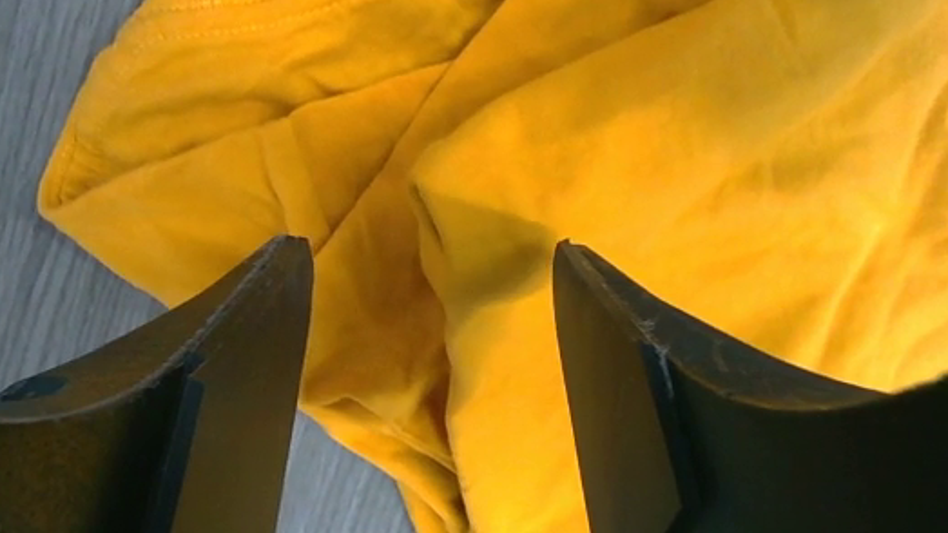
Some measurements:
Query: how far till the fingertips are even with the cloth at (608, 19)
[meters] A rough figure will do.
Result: roughly 0.08 m
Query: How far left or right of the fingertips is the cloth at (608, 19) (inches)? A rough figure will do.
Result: 2 in to the right
